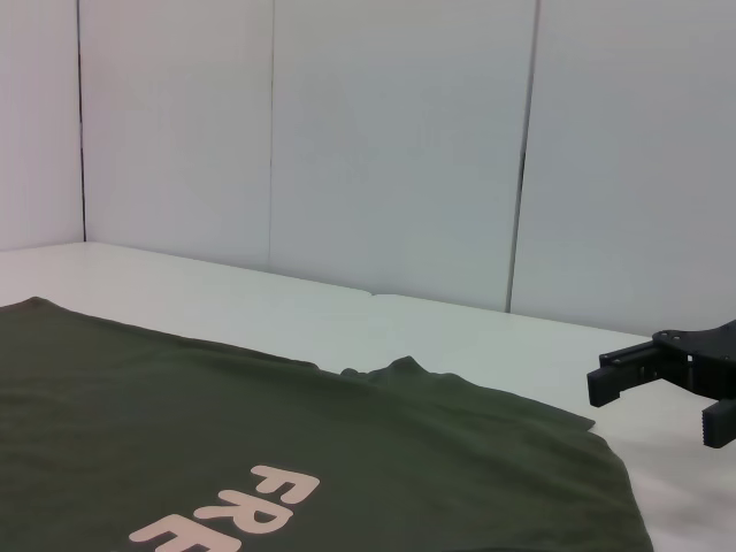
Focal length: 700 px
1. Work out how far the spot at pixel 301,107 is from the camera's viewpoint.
~0.946 m.
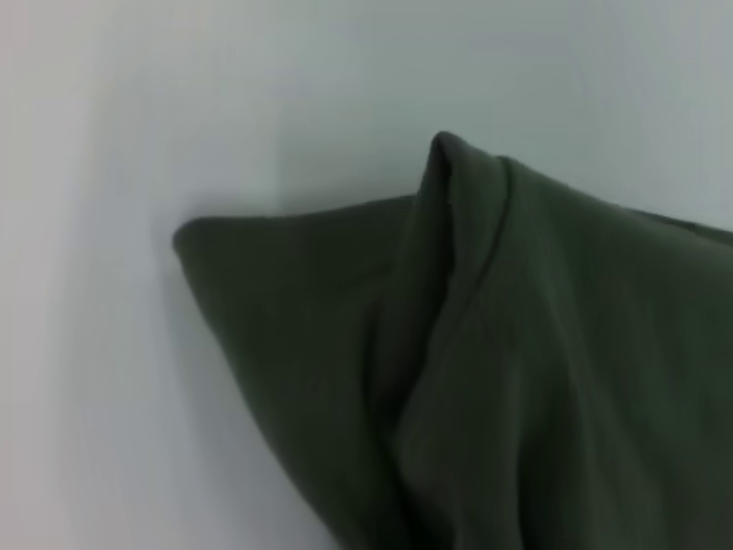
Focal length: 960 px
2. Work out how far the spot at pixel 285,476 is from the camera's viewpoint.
~0.203 m.
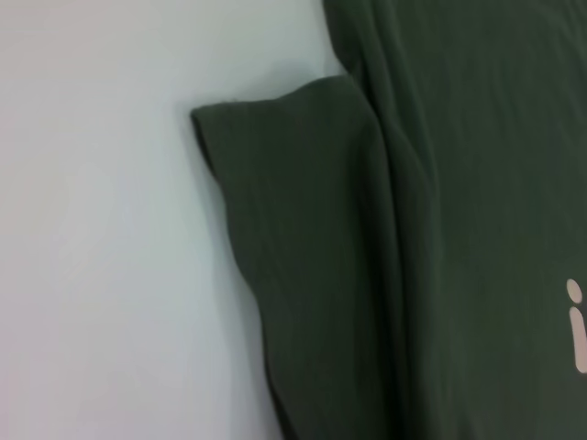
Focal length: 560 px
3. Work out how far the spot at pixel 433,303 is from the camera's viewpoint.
~0.225 m.
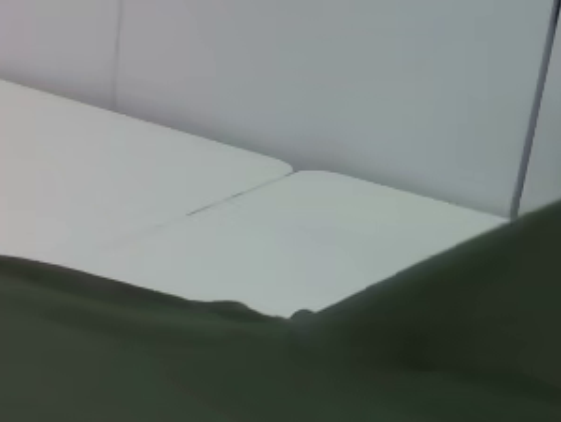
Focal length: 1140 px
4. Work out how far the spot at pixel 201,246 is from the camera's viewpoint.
~0.715 m.
